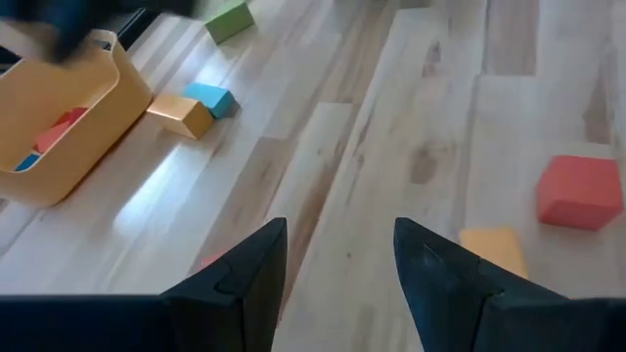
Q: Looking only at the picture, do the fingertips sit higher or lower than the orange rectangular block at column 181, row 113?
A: lower
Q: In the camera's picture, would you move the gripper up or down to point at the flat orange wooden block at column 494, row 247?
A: down
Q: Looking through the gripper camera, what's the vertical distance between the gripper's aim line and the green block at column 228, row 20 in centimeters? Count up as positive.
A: 10.9
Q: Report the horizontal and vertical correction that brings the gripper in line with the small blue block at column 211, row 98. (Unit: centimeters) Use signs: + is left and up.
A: (12.0, 2.2)
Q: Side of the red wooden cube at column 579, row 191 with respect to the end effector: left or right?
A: right
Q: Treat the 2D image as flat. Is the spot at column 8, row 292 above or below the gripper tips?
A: below
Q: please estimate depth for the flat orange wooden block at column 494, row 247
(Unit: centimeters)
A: 18.0
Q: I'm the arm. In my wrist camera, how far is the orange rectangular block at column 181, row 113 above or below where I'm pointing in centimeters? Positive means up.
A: 1.0
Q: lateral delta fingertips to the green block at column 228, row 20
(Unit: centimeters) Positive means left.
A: 12.3
